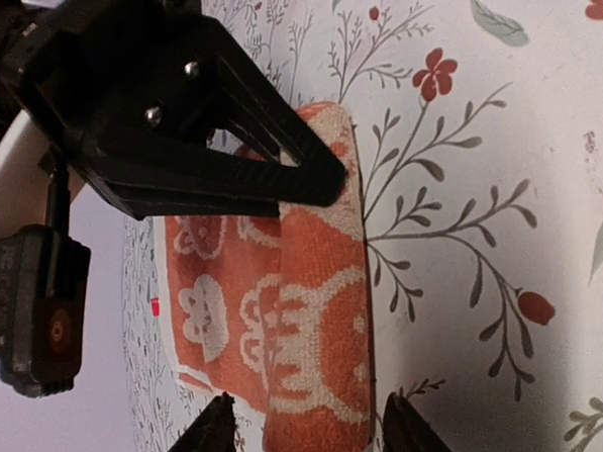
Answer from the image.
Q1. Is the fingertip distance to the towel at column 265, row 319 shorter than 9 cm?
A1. yes

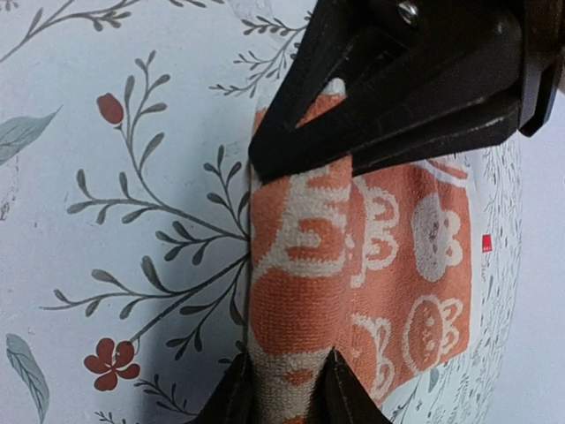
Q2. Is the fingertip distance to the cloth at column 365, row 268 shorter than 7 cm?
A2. yes

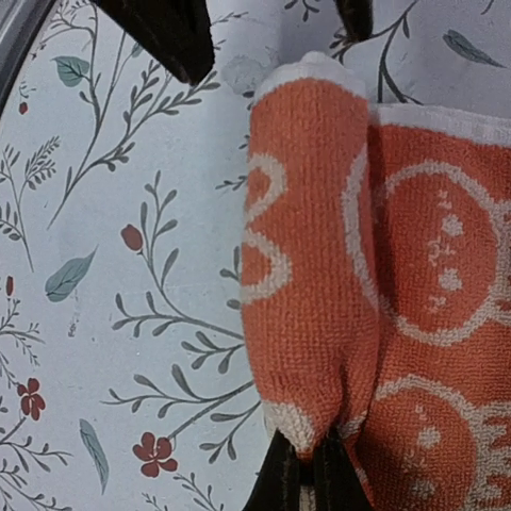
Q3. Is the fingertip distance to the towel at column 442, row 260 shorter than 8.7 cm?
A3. yes

